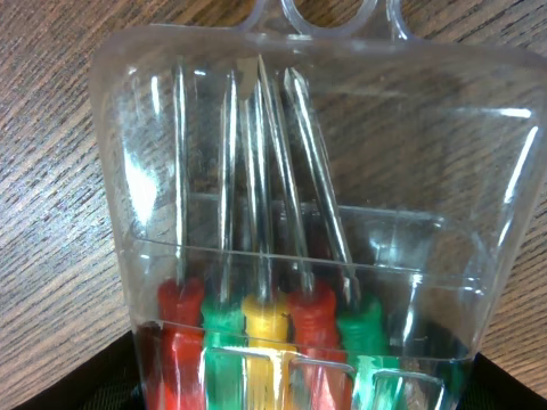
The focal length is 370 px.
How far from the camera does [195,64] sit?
0.248 ft

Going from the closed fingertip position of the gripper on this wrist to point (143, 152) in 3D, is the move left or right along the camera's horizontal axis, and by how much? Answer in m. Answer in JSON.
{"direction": "left", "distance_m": 0.034}

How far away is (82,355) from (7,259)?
3.5 cm

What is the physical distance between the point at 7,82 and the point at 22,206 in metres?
0.029

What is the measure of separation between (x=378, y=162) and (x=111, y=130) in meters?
0.059

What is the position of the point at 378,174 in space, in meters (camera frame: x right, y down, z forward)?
(0.023, -0.007, 0.079)

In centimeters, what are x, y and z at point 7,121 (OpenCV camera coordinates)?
(-5.9, -1.9, 8.5)

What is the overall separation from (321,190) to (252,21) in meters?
0.037

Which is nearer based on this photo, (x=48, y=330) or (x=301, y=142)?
(x=301, y=142)

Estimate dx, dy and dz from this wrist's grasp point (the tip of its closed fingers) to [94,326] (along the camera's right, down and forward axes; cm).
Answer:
(-5.5, -0.1, 1.1)

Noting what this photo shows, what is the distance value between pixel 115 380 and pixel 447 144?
0.262 feet

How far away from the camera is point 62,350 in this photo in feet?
0.362

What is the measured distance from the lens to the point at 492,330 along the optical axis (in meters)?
0.092

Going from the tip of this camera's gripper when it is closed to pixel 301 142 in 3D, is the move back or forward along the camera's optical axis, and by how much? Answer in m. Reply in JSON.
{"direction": "back", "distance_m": 0.017}

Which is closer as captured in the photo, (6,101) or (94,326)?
(6,101)

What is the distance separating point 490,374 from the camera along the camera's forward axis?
0.064 metres

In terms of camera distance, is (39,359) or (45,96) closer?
(45,96)

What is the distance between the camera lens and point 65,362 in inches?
4.43

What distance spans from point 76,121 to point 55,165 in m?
0.013

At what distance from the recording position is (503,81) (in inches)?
2.74

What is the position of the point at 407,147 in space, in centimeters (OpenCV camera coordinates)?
(2.8, -1.2, 7.6)

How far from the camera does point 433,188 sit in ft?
0.259

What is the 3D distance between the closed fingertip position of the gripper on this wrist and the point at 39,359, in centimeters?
7.7

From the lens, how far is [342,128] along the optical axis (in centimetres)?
7.6

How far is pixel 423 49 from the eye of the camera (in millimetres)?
69
